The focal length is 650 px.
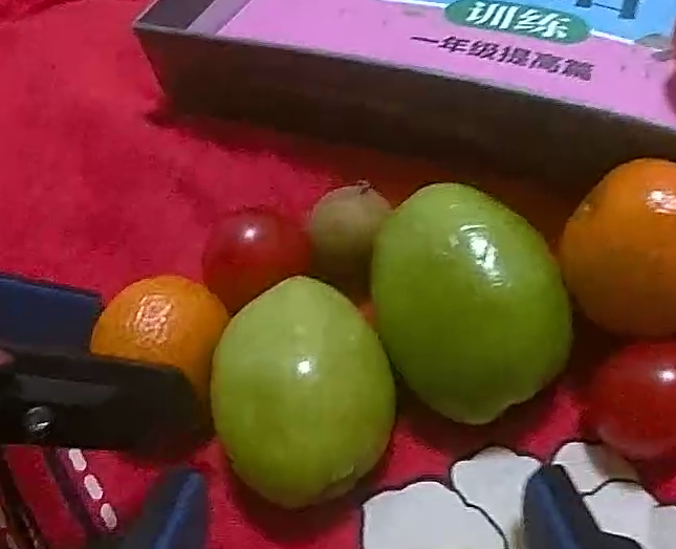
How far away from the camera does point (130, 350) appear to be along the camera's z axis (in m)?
0.142

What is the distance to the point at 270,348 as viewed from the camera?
13.2cm

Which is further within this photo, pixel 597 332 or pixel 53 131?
pixel 53 131

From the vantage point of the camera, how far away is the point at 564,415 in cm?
13.7

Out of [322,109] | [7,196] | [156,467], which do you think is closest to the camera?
[156,467]

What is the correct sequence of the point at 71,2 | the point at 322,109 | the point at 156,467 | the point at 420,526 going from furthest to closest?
the point at 71,2 → the point at 322,109 → the point at 156,467 → the point at 420,526

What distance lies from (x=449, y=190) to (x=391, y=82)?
3.6cm

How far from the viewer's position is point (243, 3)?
0.785 feet

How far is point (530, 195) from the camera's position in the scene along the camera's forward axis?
0.164 m

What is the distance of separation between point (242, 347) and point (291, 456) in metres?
0.026

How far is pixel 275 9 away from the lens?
9.29 inches

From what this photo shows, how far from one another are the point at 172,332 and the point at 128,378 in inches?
0.95

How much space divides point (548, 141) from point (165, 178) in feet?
0.378

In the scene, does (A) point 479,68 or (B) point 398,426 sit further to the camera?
(A) point 479,68

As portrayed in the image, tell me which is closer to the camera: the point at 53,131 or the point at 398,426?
the point at 398,426

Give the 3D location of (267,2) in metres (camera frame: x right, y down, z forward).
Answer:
(-0.029, -0.109, 0.241)

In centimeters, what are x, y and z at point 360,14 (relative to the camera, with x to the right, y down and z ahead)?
(0.7, -9.6, 22.4)

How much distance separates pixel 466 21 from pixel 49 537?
0.207 metres

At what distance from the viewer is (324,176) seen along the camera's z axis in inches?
7.22

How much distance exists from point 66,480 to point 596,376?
5.19 inches

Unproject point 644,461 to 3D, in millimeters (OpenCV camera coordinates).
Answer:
(67, 40, 125)

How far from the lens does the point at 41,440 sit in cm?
10.2

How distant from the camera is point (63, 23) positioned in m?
0.281
